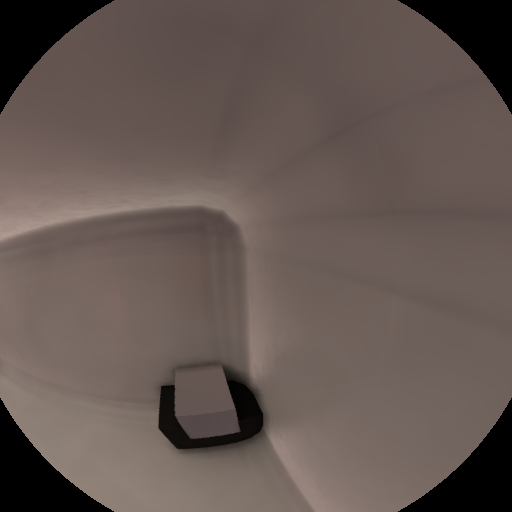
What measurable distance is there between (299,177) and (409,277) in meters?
0.080

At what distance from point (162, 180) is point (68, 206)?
0.502 feet

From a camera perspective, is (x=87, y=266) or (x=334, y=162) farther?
(x=87, y=266)

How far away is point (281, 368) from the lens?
20.7 centimetres

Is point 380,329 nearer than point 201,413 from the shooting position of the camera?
Yes

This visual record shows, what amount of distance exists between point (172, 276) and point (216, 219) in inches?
6.18

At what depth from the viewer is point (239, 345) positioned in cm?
38.9

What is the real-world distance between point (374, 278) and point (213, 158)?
122 millimetres

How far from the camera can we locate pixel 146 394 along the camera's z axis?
1.146 ft

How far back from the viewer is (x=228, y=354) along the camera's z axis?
0.410 m

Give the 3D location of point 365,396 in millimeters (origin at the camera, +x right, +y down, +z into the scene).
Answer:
(75, 97, 77)

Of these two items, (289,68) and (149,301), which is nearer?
(289,68)

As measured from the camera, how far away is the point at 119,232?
0.288 metres

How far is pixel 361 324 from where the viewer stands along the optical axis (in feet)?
0.301

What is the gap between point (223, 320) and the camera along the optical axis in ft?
1.294

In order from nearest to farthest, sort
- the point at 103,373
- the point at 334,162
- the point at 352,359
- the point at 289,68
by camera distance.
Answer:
1. the point at 289,68
2. the point at 334,162
3. the point at 352,359
4. the point at 103,373

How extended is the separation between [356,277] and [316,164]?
70 mm

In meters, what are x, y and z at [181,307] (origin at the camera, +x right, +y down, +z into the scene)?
(-0.170, 0.118, 0.367)

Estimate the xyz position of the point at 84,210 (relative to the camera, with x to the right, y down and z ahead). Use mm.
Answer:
(-256, -68, 168)

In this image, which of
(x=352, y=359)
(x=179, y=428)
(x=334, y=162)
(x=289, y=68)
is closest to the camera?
(x=289, y=68)

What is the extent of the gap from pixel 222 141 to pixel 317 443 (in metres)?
0.296

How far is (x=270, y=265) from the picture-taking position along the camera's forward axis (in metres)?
0.225

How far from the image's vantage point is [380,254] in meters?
0.075
